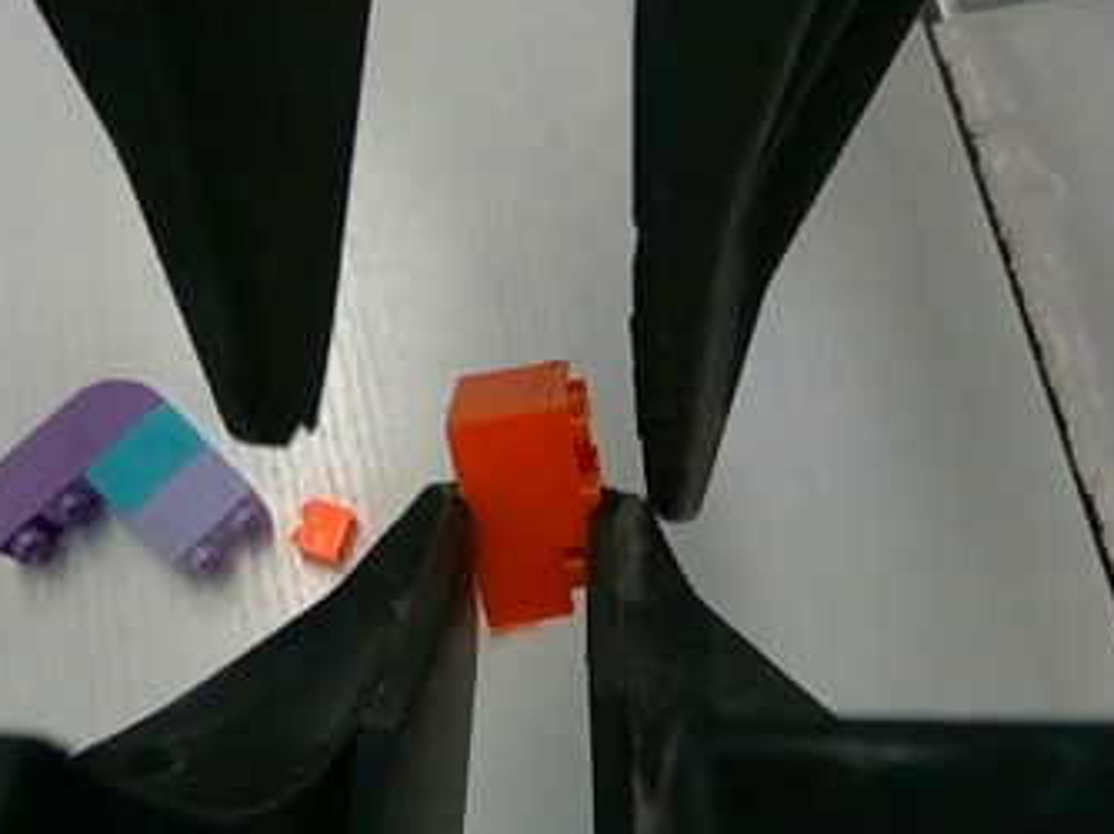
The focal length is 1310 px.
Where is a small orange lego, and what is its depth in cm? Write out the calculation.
Location: (521, 425)
Edge pixels: (510, 371), (553, 615)
Span in the image = sqrt((553 - 510)**2 + (615 - 371)**2) = 248 px
Real span ~ 2.7 cm
Distance = focal length * real span / span in the image = 1310 * 2.7 / 248 = 14.3 cm
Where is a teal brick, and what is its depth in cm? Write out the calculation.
Location: (151, 452)
Edge pixels: (104, 495), (186, 422)
Span in the image = sqrt((186 - 104)**2 + (495 - 422)**2) = 110 px
Real span ~ 3.1 cm
Distance = focal length * real span / span in the image = 1310 * 3.1 / 110 = 36.9 cm
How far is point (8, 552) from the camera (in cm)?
37.0
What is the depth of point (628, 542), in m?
0.12
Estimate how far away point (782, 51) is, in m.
0.11
